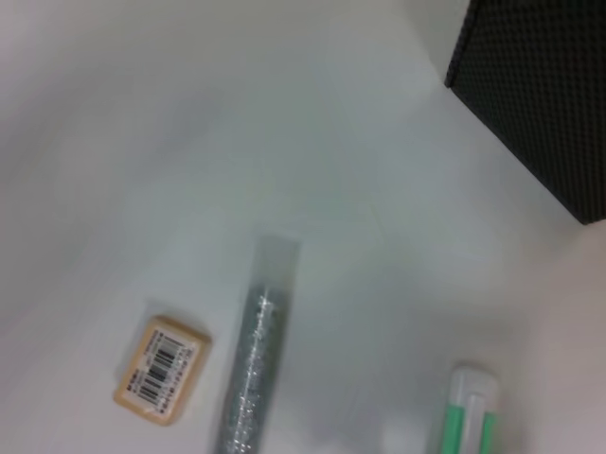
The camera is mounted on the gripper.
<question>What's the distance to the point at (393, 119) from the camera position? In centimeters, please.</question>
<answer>21.3 cm</answer>
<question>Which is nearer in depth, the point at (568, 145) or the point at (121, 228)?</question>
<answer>the point at (568, 145)</answer>
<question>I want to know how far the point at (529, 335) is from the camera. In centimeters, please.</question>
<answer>19.8 cm</answer>
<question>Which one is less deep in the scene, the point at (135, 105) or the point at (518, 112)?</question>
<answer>the point at (518, 112)</answer>
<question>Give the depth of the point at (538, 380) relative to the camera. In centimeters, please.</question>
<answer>19.6 cm</answer>
